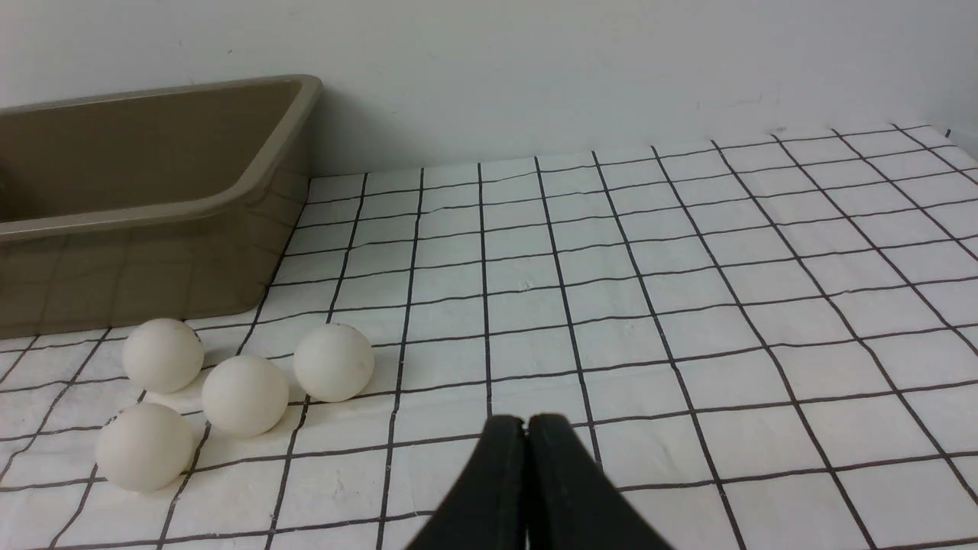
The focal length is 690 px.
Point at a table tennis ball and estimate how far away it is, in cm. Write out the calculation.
Pixel: (334, 352)
Edge pixels: (306, 390), (362, 334)
Span in pixels = √((362 − 306)² + (390 − 334)²) = 79 px
Real span ≈ 4.0 cm
Depth = focal length × real span ÷ span in pixels = 690 × 4.0 ÷ 79 = 34.9 cm
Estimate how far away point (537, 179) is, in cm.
55.6
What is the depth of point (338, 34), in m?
0.53
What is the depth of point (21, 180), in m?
0.56
